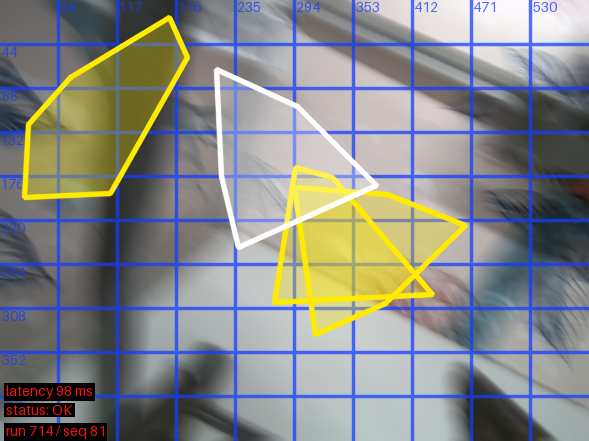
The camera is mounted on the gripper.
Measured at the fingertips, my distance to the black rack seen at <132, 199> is 0.08 m.
